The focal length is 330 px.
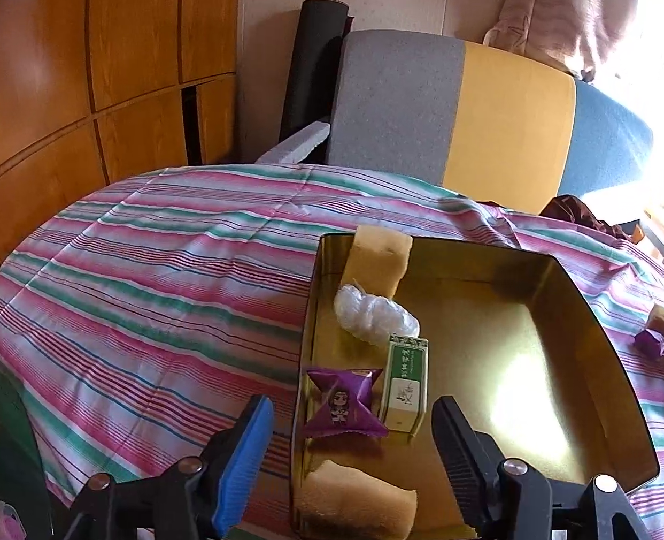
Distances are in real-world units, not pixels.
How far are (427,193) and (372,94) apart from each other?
56.8 cm

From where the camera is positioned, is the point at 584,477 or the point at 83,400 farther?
the point at 83,400

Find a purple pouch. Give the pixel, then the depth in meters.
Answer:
(342, 408), 0.198 meters

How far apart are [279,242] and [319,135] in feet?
2.04

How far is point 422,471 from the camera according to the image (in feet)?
0.62

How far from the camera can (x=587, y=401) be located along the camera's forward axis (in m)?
0.22

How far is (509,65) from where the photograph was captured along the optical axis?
2.472ft

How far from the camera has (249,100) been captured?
1.25m

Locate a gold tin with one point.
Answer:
(583, 314)

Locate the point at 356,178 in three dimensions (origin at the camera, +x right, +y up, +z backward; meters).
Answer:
(0.038, 0.151, -0.527)

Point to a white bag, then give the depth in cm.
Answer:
[375,312], 26.6 cm

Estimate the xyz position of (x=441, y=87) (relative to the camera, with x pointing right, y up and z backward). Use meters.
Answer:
(0.314, 0.560, -0.842)

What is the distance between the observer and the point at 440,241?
1.082ft

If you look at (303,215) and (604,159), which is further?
(604,159)

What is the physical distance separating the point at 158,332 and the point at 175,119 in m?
0.92

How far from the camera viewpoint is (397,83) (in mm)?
877

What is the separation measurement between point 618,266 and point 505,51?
0.77 m

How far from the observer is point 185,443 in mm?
201

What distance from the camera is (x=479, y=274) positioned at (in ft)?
1.15

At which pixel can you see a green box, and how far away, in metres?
(407, 384), 0.211 metres

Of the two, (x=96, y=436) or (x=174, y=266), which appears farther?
(x=174, y=266)
